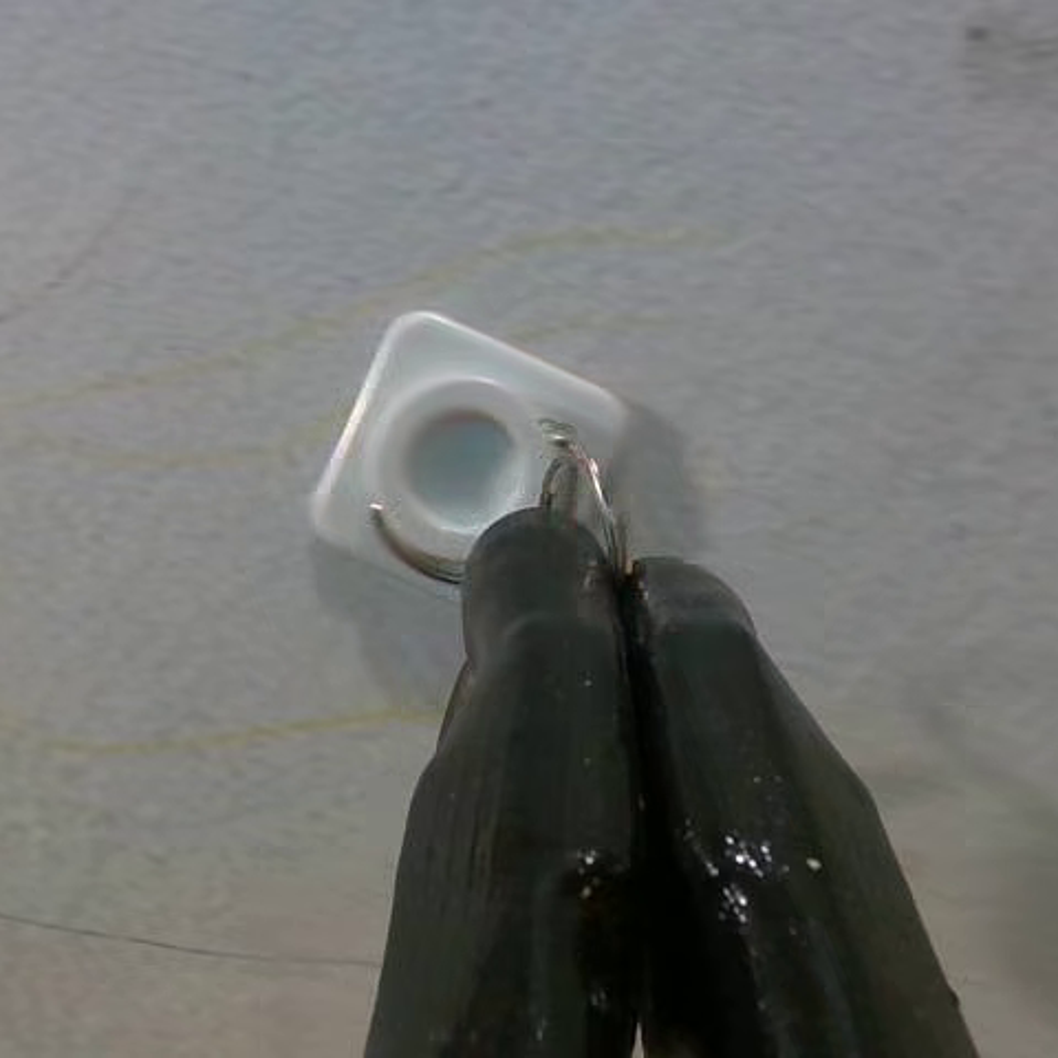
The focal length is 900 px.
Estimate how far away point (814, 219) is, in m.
0.15
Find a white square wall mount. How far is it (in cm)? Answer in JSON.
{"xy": [446, 450], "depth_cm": 14.8}
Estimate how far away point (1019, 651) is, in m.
0.16
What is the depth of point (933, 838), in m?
0.16
